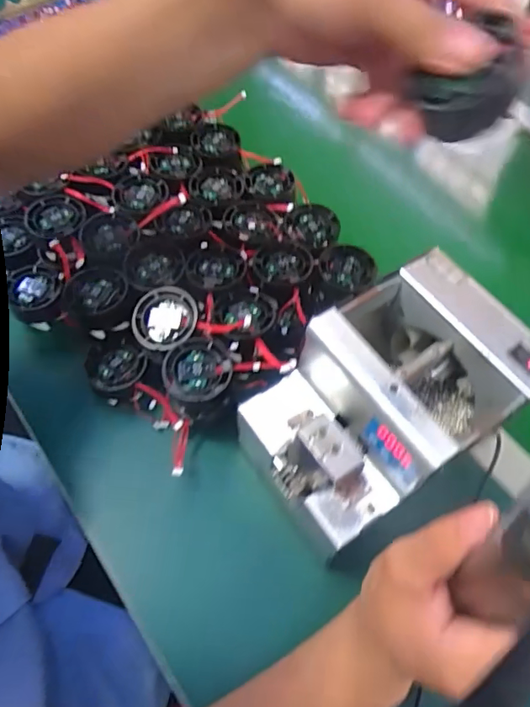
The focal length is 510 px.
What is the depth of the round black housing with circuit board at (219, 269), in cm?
44.9
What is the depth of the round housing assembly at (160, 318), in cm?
41.5
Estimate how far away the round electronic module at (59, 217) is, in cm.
46.9
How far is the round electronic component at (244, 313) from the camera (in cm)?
42.5
